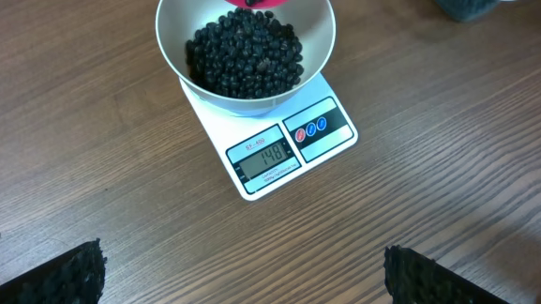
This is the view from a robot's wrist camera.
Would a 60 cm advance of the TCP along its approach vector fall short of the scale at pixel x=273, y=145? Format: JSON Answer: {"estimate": false}
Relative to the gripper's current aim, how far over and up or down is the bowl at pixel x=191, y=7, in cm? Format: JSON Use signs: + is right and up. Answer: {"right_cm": -6.5, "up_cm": 7.0}
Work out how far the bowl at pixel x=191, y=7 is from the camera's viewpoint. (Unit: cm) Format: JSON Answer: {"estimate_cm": 32.0}
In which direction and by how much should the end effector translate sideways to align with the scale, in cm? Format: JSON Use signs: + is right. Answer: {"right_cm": 2.3}
